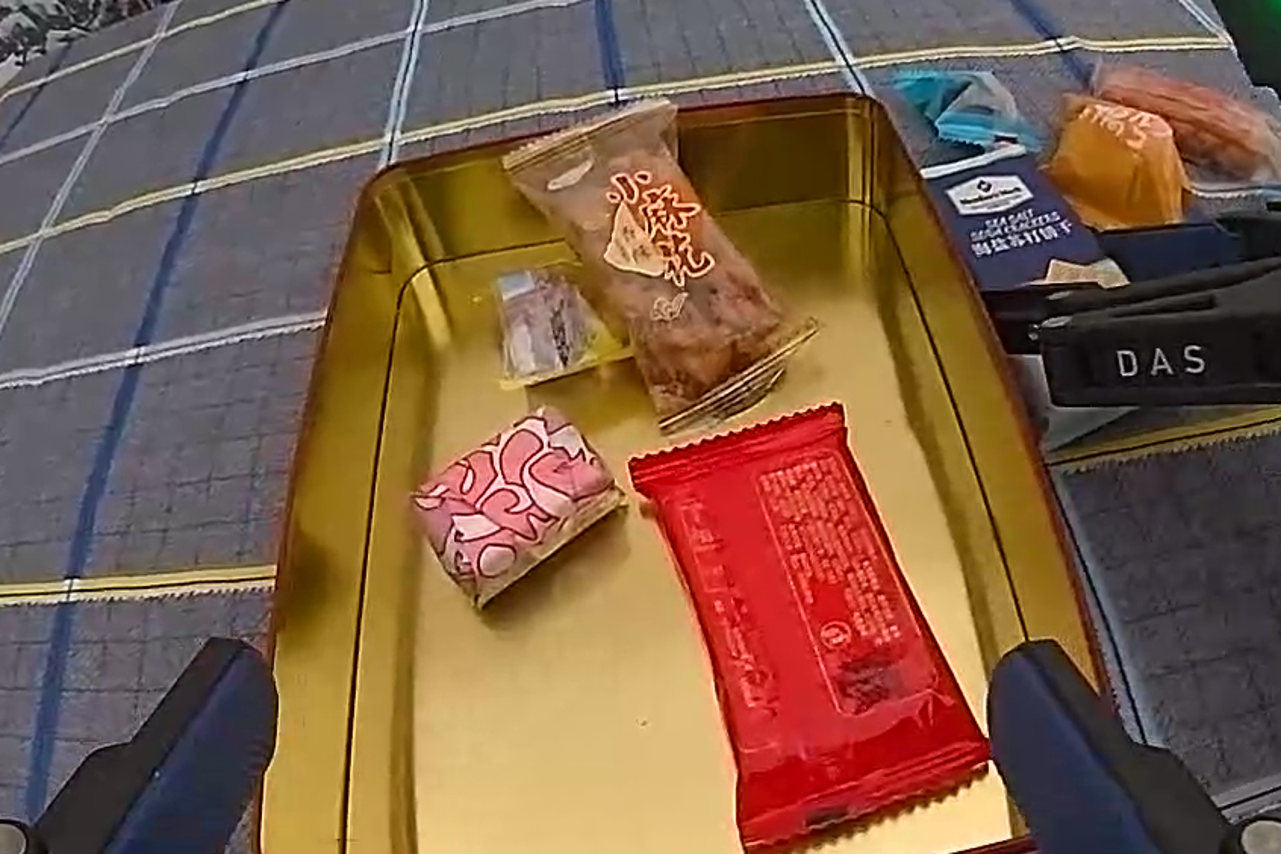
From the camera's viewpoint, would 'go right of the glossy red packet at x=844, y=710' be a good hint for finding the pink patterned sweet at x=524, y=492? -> no
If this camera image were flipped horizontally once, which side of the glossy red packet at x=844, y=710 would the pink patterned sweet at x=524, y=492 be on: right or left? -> right
